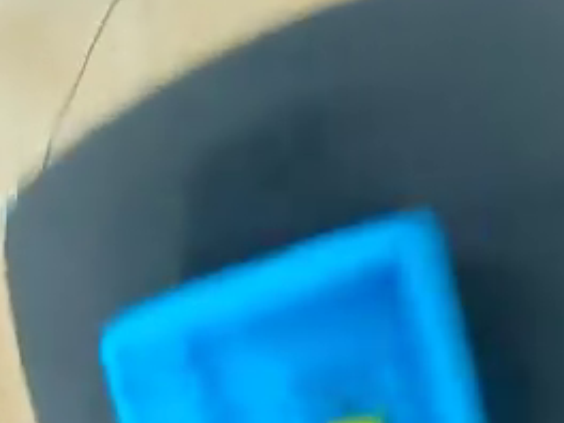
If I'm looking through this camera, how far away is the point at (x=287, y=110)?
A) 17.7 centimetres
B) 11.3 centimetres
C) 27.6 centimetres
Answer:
C) 27.6 centimetres
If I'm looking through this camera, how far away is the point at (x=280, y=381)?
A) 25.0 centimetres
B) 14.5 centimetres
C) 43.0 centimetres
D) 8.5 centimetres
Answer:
A) 25.0 centimetres
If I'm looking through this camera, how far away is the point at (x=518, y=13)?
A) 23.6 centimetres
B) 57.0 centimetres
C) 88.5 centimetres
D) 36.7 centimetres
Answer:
A) 23.6 centimetres
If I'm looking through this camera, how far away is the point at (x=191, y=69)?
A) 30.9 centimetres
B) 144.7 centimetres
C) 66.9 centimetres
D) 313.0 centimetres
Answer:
A) 30.9 centimetres
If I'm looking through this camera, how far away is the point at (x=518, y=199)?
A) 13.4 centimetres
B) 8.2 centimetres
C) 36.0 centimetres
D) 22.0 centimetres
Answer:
D) 22.0 centimetres
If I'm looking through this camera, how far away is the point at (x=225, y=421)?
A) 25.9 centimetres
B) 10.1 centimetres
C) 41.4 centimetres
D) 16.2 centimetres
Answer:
A) 25.9 centimetres
